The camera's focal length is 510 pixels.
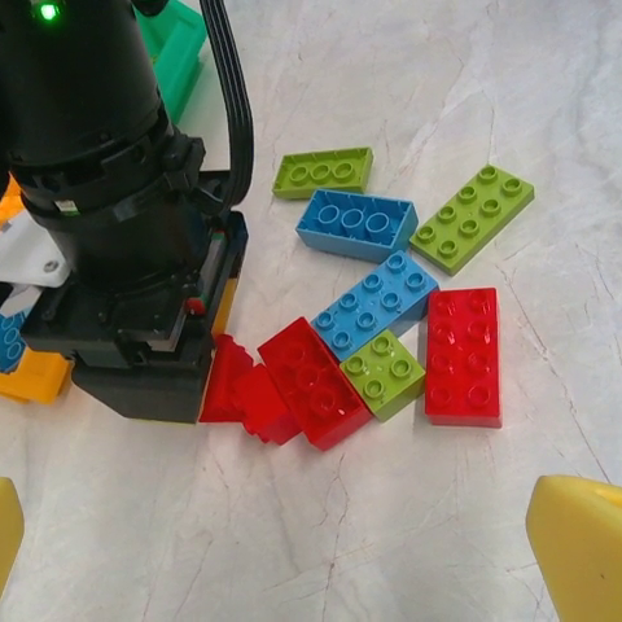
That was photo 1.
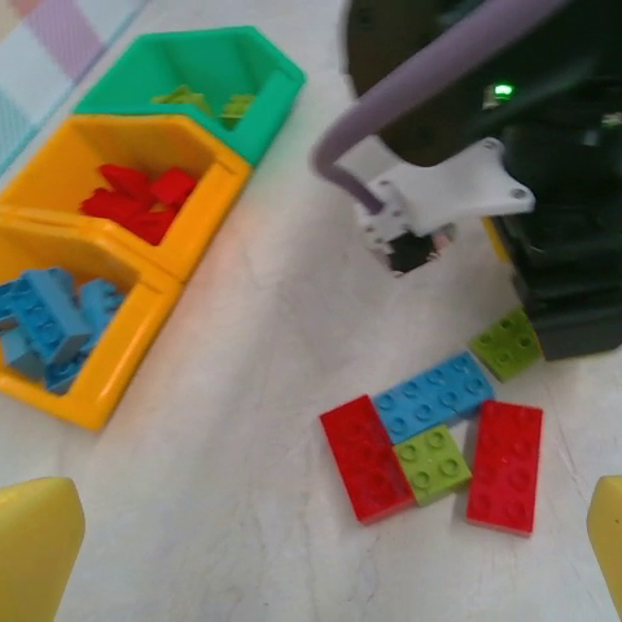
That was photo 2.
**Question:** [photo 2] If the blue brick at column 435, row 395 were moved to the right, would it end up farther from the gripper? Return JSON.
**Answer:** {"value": true}

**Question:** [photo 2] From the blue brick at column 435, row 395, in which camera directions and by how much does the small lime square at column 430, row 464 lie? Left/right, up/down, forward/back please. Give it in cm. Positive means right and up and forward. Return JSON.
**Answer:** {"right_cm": -0.6, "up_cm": -3.3, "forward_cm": -2.0}

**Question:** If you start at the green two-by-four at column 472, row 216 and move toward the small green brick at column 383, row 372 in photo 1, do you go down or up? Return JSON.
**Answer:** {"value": "down"}

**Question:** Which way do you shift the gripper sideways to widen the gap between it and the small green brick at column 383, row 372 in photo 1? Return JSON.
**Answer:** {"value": "left"}

